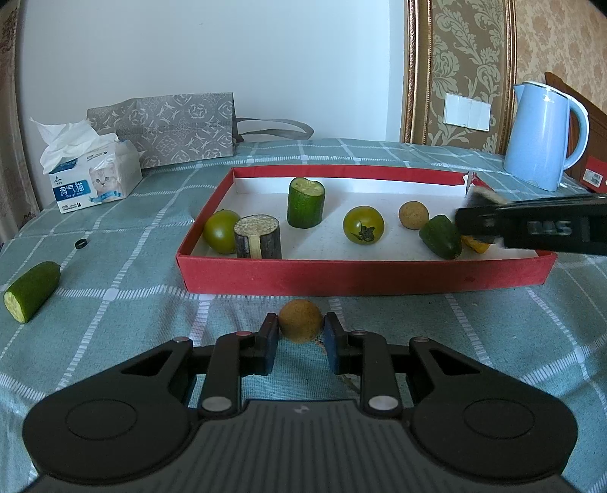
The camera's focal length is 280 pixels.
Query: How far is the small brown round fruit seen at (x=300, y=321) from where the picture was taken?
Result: 5.7 inches.
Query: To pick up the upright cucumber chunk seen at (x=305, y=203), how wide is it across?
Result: 1.3 inches.
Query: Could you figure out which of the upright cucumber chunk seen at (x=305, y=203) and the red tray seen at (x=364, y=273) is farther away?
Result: The upright cucumber chunk.
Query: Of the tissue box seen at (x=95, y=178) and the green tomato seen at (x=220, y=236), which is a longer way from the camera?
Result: The tissue box.
